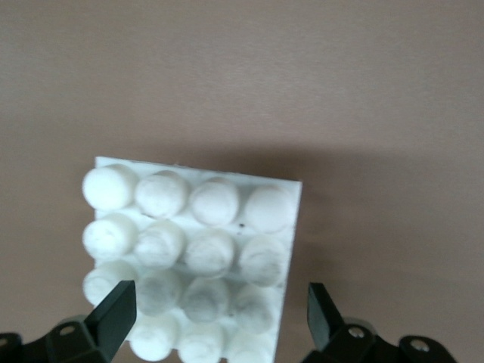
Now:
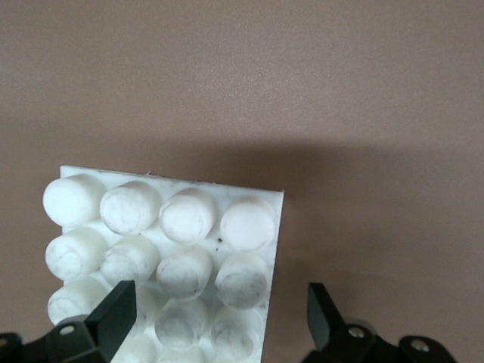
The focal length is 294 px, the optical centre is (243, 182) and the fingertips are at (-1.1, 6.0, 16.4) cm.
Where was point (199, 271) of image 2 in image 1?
[224, 252]
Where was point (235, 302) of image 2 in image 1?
[258, 280]
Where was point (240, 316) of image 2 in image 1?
[262, 293]
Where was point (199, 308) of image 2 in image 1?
[222, 287]
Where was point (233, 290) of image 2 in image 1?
[256, 268]
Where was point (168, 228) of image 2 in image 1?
[198, 212]
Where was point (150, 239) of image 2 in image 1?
[179, 224]
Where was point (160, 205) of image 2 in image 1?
[191, 191]
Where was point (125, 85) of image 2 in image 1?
[158, 83]
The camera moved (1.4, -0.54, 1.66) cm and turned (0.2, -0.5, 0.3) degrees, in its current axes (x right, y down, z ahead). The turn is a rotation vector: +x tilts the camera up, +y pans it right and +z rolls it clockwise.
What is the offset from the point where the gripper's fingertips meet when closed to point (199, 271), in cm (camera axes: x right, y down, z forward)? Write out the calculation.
Match in image 1: (224, 252)
Lens distortion: small
Without the rotation = (224, 252) rotated by (-0.2, 0.5, -0.3) degrees = (227, 253)
Shift in x = 227 − 199 = 28 px
Pixels from centre = 227 − 243 = -16 px
Depth = (focal length × move right − pixels from centre × move ahead) ÷ shift = (294 × 1.4 − (-16) × 1.66) ÷ 28 = (411.6 − (-26.56)) ÷ 28 = 438.16 ÷ 28 = 15.6 cm
Right of the camera = (x − centre x) × depth ÷ focal length = (199 − 243) × 15.6 ÷ 294 = -2.3 cm
Down from the camera = (y − centre y) × depth ÷ focal length = (271 − 182) × 15.6 ÷ 294 = 4.7 cm
From the fingertips = (right, down, depth) − fingertips = (-2.3, 4.7, 15.6) − (-1.1, 6.0, 16.4) = (-1.2, -1.3, -0.8) cm
Is that point where the fingertips would close? maybe
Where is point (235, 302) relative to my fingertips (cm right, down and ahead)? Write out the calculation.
Match in image 1: (258, 280)
Lens distortion: small
Without the rotation = (258, 280) rotated by (-0.2, 0.5, -0.3) degrees = (261, 281)
Shift in x = 261 − 235 = 26 px
Pixels from centre = 261 − 243 = 18 px
Depth = (focal length × move right − pixels from centre × move ahead) ÷ shift = (294 × 1.4 − 18 × 1.66) ÷ 26 = (411.6 − 29.88) ÷ 26 = 381.72 ÷ 26 = 14.7 cm
Right of the camera = (x − centre x) × depth ÷ focal length = (235 − 243) × 14.7 ÷ 294 = -0.4 cm
Down from the camera = (y − centre y) × depth ÷ focal length = (302 − 182) × 14.7 ÷ 294 = 6.0 cm
From the fingertips = (right, down, depth) − fingertips = (-0.4, 6.0, 14.7) − (-1.1, 6.0, 16.4) = (0.7, 0.0, -1.7) cm
Is that point where the fingertips would close? yes
